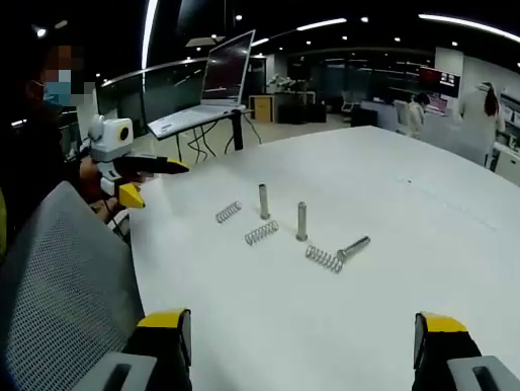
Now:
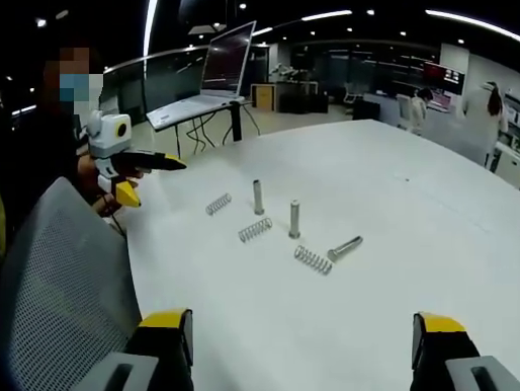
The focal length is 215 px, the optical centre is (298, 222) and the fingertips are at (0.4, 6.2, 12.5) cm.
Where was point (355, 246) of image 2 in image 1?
[362, 246]
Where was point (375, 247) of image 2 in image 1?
[381, 248]
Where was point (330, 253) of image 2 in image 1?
[339, 253]
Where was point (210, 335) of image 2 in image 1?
[211, 338]
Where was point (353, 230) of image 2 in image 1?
[359, 231]
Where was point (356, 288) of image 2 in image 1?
[366, 286]
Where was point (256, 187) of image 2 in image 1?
[262, 192]
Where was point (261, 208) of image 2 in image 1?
[267, 212]
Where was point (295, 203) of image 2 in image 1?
[302, 204]
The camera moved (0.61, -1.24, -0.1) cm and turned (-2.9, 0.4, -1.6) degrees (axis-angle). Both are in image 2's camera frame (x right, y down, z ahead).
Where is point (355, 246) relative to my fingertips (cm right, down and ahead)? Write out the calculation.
Same point in image 1: (362, 246)
Lens distortion: small
With the camera's turn undone = (362, 246) rotated by (2.9, -0.4, 1.6) degrees = (360, 237)
Shift in y = 237 - 246 = -9 px, too small to triangulate
Estimated depth ~ 30.2 cm
Right of the camera ~ 8.2 cm
Down from the camera ~ 3.6 cm
From the fingertips = (right, down, depth) - fingertips = (8.2, 3.6, 30.2) - (0.4, 6.2, 12.5) = (7.8, -2.6, 17.7) cm
Between the fingers? no
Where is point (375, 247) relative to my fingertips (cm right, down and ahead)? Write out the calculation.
Same point in image 1: (381, 248)
Lens distortion: small
With the camera's turn undone = (381, 248) rotated by (2.9, -0.4, 1.6) degrees = (378, 239)
Shift in y = 239 - 247 = -8 px, too small to triangulate
Estimated depth ~ 30.2 cm
Right of the camera ~ 11.4 cm
Down from the camera ~ 3.8 cm
From the fingertips = (right, down, depth) - fingertips = (11.4, 3.8, 30.2) - (0.4, 6.2, 12.5) = (11.0, -2.4, 17.7) cm
Between the fingers? no
